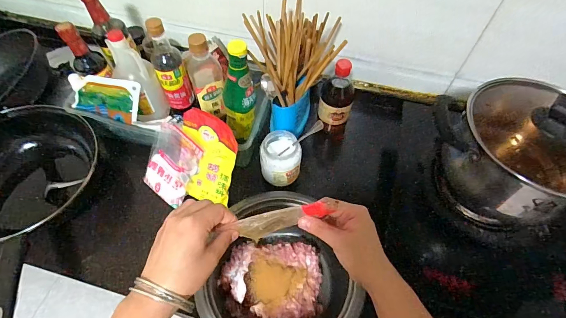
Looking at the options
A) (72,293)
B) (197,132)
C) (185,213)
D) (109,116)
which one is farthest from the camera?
(72,293)

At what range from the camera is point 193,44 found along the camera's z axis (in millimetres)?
574

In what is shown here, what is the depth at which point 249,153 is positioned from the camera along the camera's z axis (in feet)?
2.431

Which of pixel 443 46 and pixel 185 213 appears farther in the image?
pixel 443 46

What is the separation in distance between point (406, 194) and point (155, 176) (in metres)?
0.532

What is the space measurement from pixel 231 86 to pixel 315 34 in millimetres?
192

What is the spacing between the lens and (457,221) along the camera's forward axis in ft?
1.899

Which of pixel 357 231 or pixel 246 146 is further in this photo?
pixel 246 146

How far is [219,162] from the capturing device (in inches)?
23.95

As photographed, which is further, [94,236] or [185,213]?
[94,236]

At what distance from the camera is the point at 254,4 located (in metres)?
0.917

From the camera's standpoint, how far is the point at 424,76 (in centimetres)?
76.9

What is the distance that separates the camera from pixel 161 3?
34.49 inches

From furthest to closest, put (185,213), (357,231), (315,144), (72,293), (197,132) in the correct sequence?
1. (72,293)
2. (315,144)
3. (197,132)
4. (357,231)
5. (185,213)

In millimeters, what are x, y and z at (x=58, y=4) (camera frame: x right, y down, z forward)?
(-599, -414, 844)

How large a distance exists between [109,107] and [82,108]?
0.221 feet

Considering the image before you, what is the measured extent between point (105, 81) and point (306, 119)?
434 mm

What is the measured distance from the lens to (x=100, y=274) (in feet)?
2.127

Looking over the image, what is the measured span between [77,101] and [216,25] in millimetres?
457

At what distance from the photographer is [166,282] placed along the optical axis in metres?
0.296

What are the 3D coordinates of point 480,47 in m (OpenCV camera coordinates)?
(0.404, -0.229, 0.647)

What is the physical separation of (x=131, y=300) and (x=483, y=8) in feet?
2.406

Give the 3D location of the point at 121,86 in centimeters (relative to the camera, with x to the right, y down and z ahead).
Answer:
(-33.1, -14.8, 64.6)
